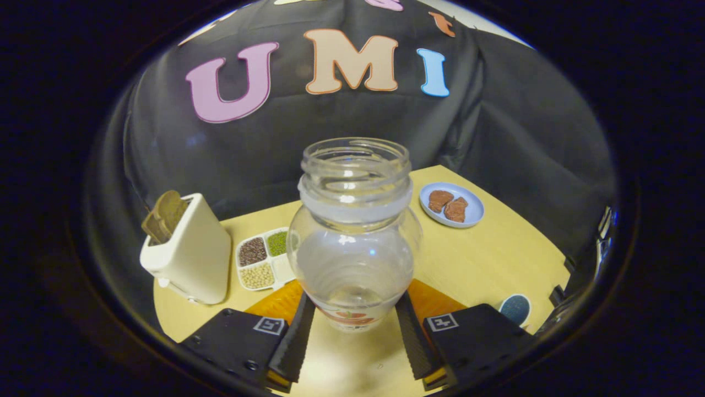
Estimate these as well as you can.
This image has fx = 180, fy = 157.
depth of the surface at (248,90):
34.3 cm
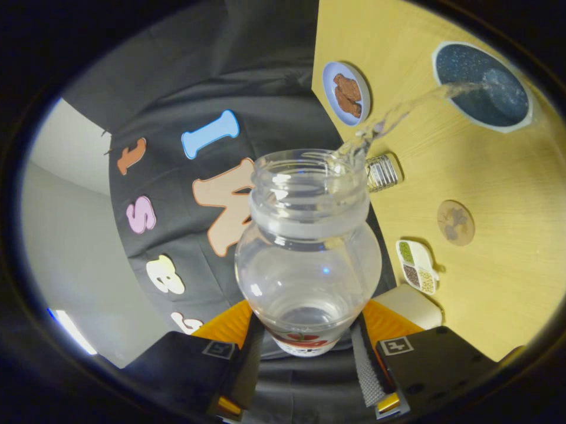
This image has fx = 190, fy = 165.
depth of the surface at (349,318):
7.5 cm
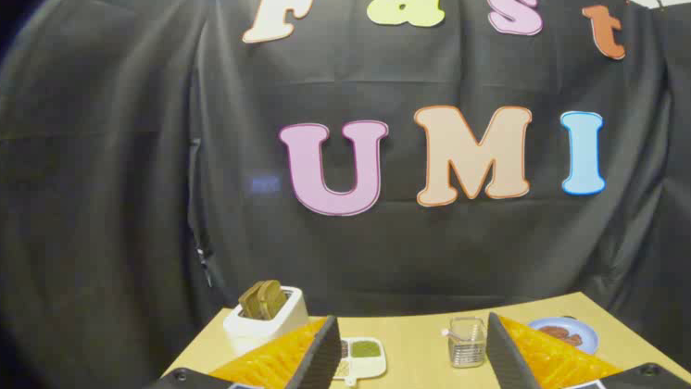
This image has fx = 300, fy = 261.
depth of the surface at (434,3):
70.4 cm
